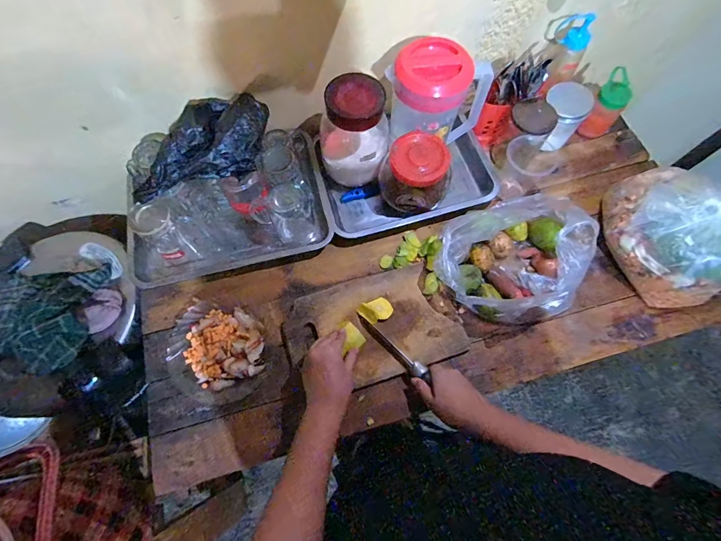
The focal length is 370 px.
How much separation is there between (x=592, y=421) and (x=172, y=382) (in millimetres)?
1426

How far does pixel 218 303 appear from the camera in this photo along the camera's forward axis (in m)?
0.669

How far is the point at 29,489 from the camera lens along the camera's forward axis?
0.495m

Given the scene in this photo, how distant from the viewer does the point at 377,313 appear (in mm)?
647

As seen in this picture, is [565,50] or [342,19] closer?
[342,19]

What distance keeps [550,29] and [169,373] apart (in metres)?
0.962

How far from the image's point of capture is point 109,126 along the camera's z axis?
66.3 centimetres

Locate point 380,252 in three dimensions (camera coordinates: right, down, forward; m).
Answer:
(0.040, -0.037, 0.735)

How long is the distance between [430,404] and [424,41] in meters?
0.574

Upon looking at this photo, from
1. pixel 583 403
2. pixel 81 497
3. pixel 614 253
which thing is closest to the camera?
pixel 81 497

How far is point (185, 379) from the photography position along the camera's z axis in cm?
63.4

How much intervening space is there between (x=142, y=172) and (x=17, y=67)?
0.225m

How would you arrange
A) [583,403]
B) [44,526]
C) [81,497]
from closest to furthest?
1. [44,526]
2. [81,497]
3. [583,403]

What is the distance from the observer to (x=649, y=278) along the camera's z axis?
0.642 meters

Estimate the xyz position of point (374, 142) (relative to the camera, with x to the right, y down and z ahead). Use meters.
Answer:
(0.027, -0.252, 0.714)

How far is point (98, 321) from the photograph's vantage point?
68.0 cm

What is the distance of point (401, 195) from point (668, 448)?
4.859 feet

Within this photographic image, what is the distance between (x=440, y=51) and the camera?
586 millimetres

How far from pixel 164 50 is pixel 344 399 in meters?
0.594

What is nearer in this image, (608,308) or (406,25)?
(406,25)

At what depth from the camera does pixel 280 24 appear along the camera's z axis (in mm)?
568

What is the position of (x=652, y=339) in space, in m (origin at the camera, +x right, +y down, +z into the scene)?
(0.522, 0.123, 0.675)

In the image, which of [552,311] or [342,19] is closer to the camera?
[342,19]
